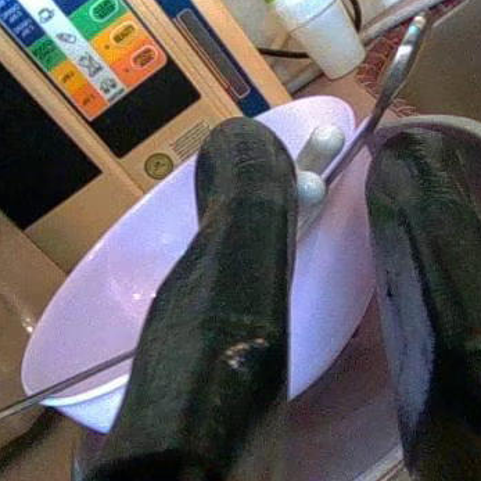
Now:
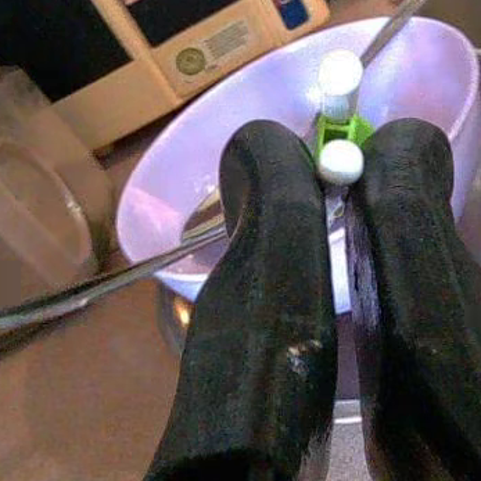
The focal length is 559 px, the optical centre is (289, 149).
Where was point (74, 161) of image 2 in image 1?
[40, 283]
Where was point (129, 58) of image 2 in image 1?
[98, 172]
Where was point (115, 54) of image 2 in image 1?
[83, 170]
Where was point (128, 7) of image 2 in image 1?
[90, 124]
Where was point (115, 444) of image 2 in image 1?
out of view
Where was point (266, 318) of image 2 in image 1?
on the gripper
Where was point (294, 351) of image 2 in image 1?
on the gripper
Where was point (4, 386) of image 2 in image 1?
out of view
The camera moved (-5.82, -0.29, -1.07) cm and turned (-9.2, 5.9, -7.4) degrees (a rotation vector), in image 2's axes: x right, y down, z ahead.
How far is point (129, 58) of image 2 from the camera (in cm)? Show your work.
Same point in image 1: (98, 172)
Lens distortion: small
Without the rotation = (98, 172) rotated by (9.2, -5.9, 7.4) degrees = (33, 51)
Parallax in x = 33 - 129 = -96 px
Pixels from centre = 33 - 289 = -256 px
Depth = (focal length * move right - pixels from centre * move ahead) / parallax = (559 * (-5.82) - (-256) * (-1.07)) / (-96) = (-3253.38 - 273.92) / (-96) = -3527.3 / (-96) = 36.7 cm
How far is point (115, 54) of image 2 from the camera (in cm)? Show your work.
Same point in image 1: (83, 170)
Lens distortion: small
Without the rotation = (83, 170) rotated by (9.2, -5.9, 7.4) degrees = (17, 47)
Parallax in x = 17 - 115 = -98 px
Pixels from centre = 17 - 289 = -272 px
Depth = (focal length * move right - pixels from centre * move ahead) / parallax = (559 * (-5.82) - (-272) * (-1.07)) / (-98) = (-3253.38 - 291.04) / (-98) = -3544.42 / (-98) = 36.2 cm
